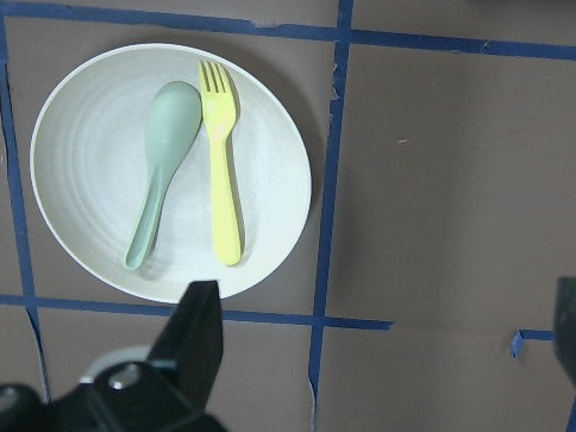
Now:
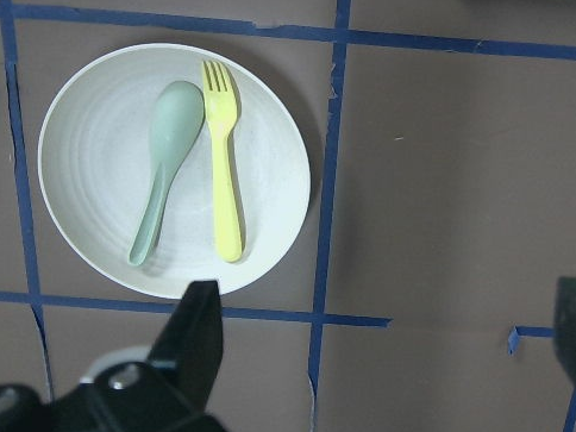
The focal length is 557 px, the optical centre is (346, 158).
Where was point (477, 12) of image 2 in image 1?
[484, 11]
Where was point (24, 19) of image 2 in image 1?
[14, 17]
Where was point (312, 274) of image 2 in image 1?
[312, 277]
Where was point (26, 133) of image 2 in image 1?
[19, 134]
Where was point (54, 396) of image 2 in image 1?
[50, 398]
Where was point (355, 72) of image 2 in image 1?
[357, 72]
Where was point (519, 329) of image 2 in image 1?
[523, 332]
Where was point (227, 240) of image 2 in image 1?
[226, 244]
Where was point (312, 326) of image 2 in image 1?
[312, 329]
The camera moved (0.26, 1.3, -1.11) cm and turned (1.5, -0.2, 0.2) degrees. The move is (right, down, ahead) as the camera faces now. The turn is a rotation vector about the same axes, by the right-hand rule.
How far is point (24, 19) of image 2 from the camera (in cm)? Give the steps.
In image 1: (14, 17)
Lens distortion: small
Without the rotation = (14, 17) rotated by (-1.5, 0.2, -0.2) degrees = (18, 34)
Disparity in y = 34 - 19 = 15 px
Pixels from centre = 34 - 158 = -124 px
Depth = (focal length × move down - pixels from centre × move ahead) / disparity = (557 × 1.3 - (-124) × (-1.11)) / 15 = (724.1 - 137.64) / 15 = 586.46 / 15 = 39.1 cm
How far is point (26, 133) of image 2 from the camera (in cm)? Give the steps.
In image 1: (19, 134)
Lens distortion: small
Without the rotation = (19, 134) rotated by (-1.5, 0.2, -0.2) degrees = (22, 150)
Disparity in y = 150 - 133 = 17 px
Pixels from centre = 150 - 158 = -8 px
Depth = (focal length × move down - pixels from centre × move ahead) / disparity = (557 × 1.3 - (-8) × (-1.11)) / 17 = (724.1 - 8.88) / 17 = 715.22 / 17 = 42.1 cm
